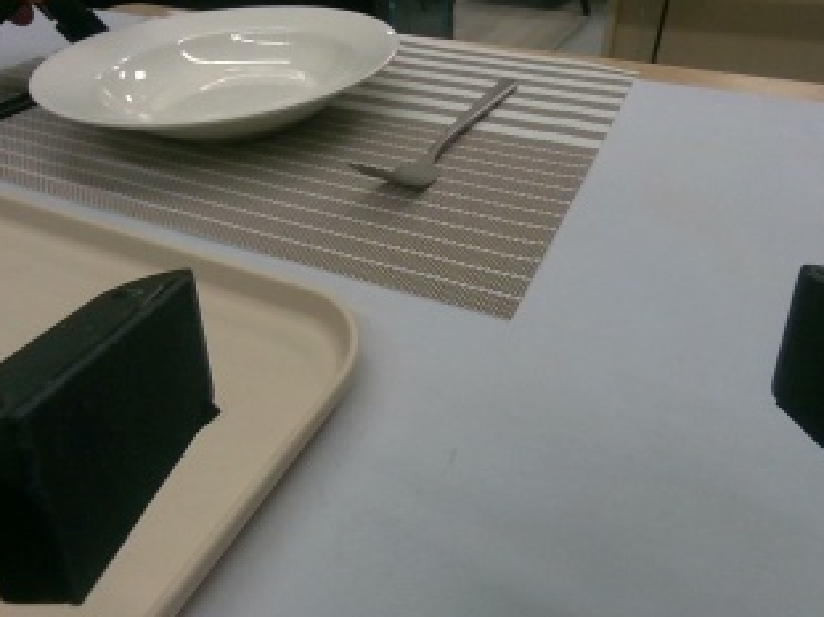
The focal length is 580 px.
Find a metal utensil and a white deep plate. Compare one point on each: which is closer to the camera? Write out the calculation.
Metal utensil: pixel (414, 173), depth ≈ 30.3 cm
White deep plate: pixel (213, 75), depth ≈ 39.9 cm
Depths: 30.3 < 39.9
Closer to the camera: metal utensil
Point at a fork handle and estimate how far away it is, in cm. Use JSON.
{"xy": [494, 94], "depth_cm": 38.2}
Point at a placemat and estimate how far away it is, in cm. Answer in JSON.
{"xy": [268, 194], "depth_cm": 29.1}
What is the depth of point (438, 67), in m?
0.429
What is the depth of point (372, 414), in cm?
18.5
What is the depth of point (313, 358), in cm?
20.0
